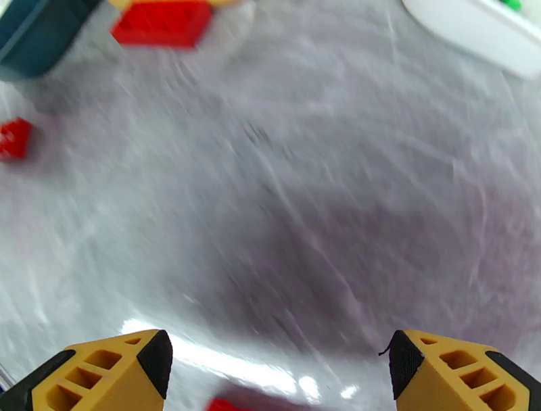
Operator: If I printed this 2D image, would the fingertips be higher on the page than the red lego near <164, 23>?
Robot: No
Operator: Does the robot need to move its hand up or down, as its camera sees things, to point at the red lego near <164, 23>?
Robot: Up
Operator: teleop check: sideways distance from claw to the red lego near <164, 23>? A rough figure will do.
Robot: Left: 7 cm
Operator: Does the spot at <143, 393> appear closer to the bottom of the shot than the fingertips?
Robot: Yes
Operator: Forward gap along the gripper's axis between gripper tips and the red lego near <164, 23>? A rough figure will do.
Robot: ~12 cm
